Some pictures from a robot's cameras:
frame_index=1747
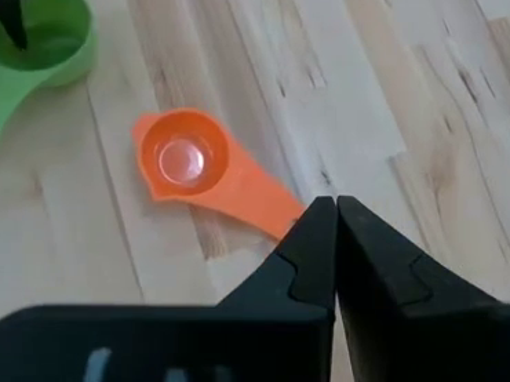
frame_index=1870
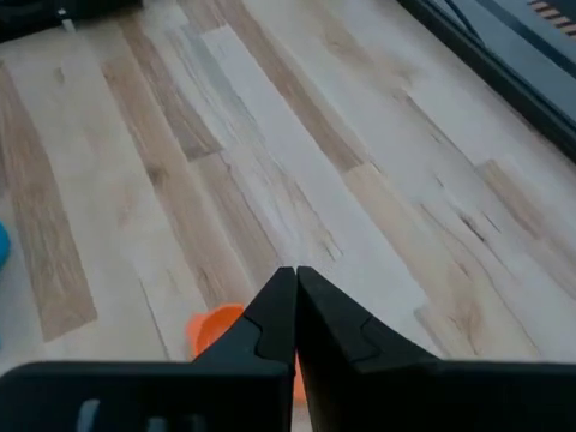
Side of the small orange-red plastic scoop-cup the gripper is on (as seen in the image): right
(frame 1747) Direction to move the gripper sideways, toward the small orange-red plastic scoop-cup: left.
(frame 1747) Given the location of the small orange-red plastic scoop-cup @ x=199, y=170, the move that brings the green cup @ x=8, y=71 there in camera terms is 0.11 metres to the right, 0.06 metres down and 0.04 metres forward.
